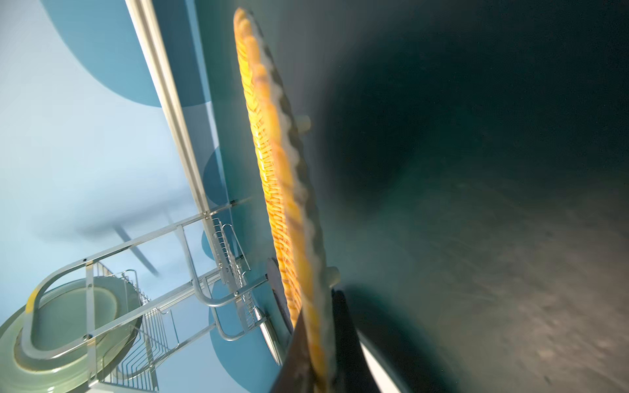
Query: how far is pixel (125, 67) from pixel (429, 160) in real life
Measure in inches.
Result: 20.8 inches
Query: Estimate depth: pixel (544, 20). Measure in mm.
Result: 67 millimetres
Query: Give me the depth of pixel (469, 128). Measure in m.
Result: 0.092 metres
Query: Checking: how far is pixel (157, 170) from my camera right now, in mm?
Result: 549 millimetres
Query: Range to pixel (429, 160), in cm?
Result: 11.0 centimetres
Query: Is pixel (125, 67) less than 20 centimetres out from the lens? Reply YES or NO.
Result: NO
